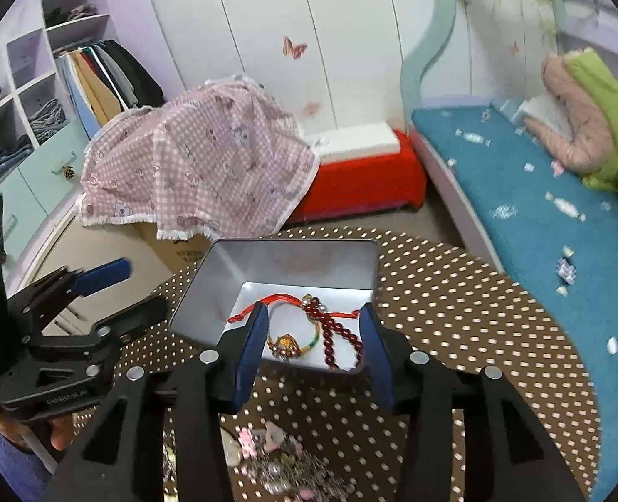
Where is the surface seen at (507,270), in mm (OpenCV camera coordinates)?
(475, 50, 478)

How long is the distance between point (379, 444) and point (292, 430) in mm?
66

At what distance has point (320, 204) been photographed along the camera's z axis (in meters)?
1.227

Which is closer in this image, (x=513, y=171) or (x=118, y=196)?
(x=513, y=171)

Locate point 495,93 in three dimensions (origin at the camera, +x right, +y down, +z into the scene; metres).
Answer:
(1.049, -0.878, 0.948)

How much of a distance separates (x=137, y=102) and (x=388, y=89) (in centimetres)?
125.8

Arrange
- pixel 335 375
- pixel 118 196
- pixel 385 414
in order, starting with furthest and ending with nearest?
1. pixel 118 196
2. pixel 385 414
3. pixel 335 375

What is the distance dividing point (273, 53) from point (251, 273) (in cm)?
123.6

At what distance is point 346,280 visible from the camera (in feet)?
0.721

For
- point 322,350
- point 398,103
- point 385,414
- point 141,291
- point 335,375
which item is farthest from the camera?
point 398,103

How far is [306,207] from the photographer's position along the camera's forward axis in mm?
1242

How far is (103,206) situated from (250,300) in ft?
2.850

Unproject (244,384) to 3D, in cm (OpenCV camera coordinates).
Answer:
(-2.1, 4.3, 7.3)

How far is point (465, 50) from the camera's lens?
0.824 m

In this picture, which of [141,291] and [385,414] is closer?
[385,414]

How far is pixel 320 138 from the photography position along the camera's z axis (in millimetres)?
1222

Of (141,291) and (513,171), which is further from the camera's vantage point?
(141,291)

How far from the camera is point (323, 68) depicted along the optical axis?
3.394 ft

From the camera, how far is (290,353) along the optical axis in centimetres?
20.1

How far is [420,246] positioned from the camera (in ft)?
0.798

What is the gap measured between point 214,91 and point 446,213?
4.008 ft

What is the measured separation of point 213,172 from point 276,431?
0.794m

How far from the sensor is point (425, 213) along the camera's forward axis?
1227 millimetres
